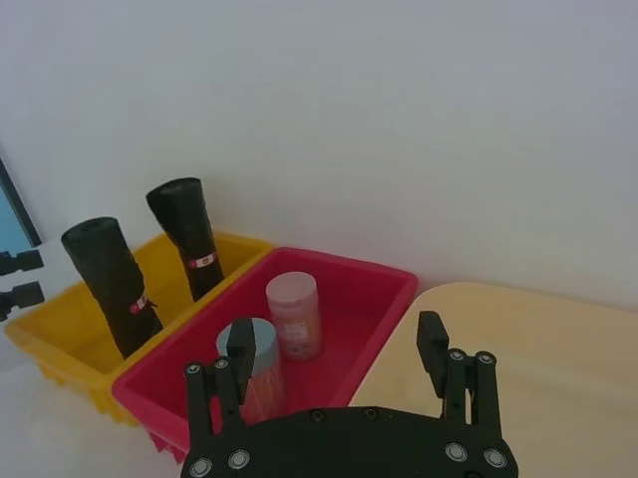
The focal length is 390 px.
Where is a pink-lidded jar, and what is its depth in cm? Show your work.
Location: (293, 299)
Endpoints: (289, 272), (299, 360)
Span in pixels = √((299 − 289)² + (360 − 272)²) = 89 px
Actual span ≈ 9.0 cm
Depth = focal length × actual span ÷ span in pixels = 390 × 9.0 ÷ 89 = 39.4 cm
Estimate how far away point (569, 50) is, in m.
0.265
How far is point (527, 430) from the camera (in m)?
0.310
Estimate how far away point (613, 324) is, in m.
0.312
